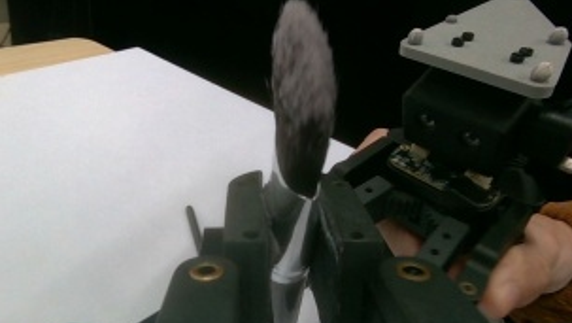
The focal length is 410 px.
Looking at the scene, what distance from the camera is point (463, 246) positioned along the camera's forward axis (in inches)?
6.47

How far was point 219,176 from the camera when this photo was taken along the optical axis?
0.362 meters

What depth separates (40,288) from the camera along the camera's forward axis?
214 mm

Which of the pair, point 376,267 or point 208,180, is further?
point 208,180

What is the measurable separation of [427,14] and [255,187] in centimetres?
86.4

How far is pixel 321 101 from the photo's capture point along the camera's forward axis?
0.231ft

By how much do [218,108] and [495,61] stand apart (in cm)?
34.5

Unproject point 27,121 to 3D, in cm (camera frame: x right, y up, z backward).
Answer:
(-22.4, 3.5, -33.7)

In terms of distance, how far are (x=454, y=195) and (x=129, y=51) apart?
1.585 ft

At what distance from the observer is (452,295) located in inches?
2.57

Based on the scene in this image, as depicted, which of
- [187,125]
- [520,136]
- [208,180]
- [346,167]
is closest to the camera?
[520,136]

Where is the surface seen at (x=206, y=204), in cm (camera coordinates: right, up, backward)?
(-6.4, -3.5, -32.3)

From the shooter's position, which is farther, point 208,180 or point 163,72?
point 163,72

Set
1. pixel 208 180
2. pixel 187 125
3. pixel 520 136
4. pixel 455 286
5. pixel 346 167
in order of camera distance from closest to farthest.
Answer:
pixel 455 286, pixel 520 136, pixel 346 167, pixel 208 180, pixel 187 125

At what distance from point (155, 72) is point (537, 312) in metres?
0.447

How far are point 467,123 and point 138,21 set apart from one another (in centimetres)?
123.7

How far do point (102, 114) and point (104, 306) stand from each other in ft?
0.732

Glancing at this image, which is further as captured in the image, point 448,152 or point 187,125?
point 187,125

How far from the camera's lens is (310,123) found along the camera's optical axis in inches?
2.81

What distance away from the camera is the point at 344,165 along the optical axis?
0.205m

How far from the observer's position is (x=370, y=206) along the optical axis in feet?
0.639

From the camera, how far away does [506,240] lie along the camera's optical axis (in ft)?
0.516

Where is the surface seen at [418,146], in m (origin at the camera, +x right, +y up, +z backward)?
(0.061, 0.007, -0.197)
